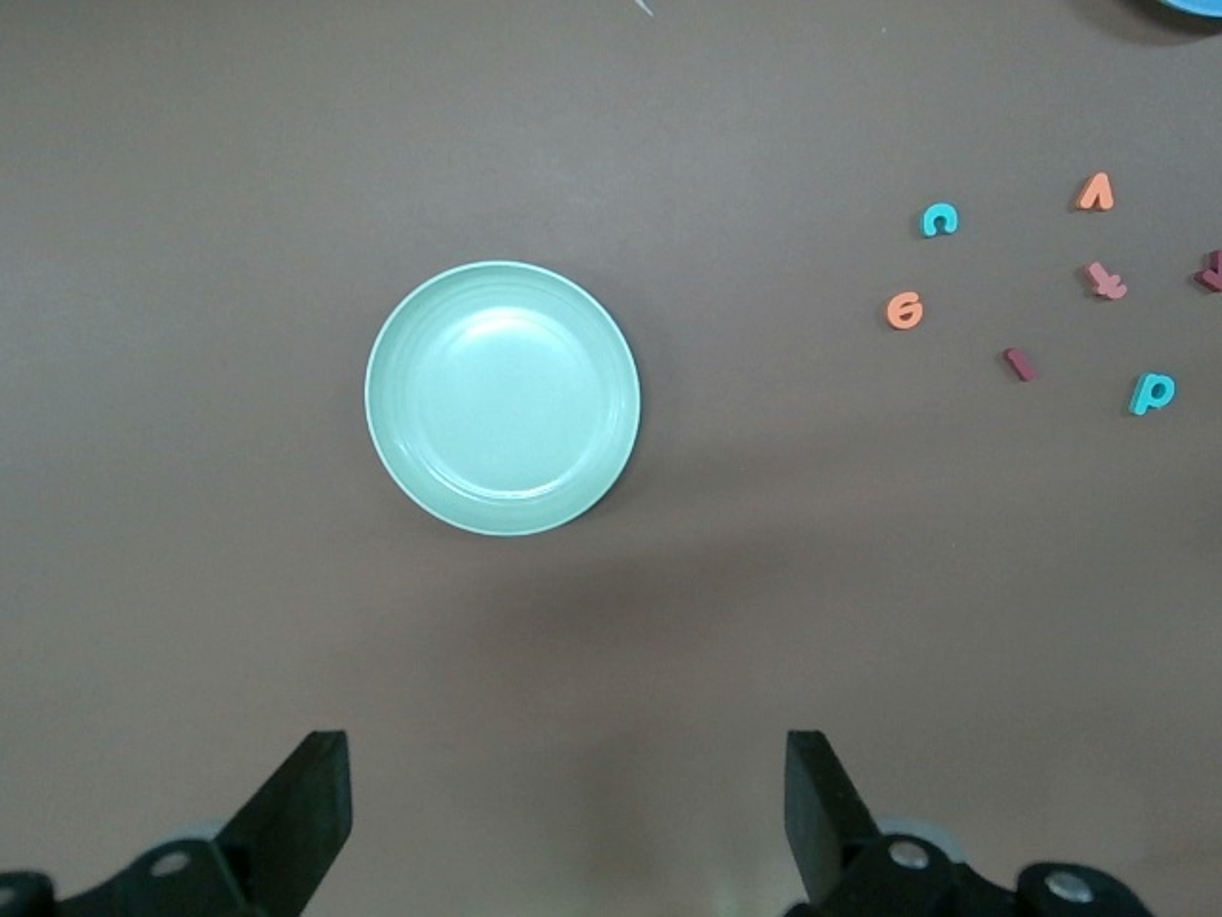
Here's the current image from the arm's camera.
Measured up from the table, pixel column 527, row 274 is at 0.8 inches.
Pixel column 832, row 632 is 0.0 inches above the table.
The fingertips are 15.9 inches off the table.
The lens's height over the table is 21.7 inches.
